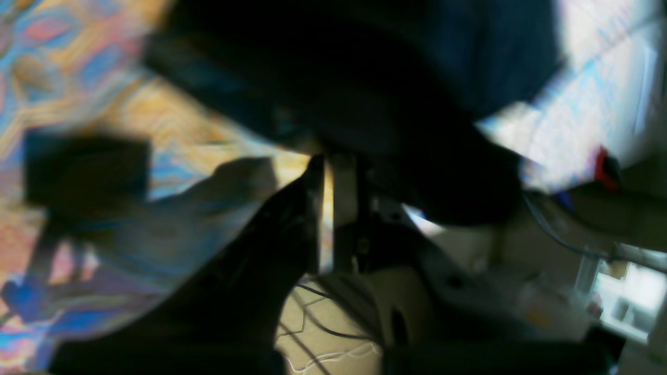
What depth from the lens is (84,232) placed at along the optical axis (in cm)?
13.3

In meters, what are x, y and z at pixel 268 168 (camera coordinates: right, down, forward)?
(-0.042, -0.013, 0.167)

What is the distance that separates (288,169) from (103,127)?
9.0cm

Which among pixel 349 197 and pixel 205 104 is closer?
pixel 349 197

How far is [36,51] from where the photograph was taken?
0.107m

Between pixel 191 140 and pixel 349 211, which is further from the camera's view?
pixel 191 140

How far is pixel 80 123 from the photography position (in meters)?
0.121

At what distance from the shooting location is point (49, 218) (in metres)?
0.125

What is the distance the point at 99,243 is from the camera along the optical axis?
137mm

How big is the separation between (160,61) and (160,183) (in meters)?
0.058

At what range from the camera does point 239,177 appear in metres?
0.164

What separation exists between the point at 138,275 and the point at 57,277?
0.032 meters

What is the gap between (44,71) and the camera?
11.0cm

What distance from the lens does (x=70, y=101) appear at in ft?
0.384

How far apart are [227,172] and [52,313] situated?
107mm

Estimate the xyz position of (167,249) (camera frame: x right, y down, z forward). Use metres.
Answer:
(-0.095, 0.032, 0.155)

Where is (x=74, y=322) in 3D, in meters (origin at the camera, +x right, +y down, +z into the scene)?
(-0.133, 0.066, 0.140)

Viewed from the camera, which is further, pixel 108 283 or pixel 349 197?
pixel 108 283

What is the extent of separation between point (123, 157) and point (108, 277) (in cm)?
6.3

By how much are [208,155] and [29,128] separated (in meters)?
0.068

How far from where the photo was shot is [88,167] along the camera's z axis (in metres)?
0.127
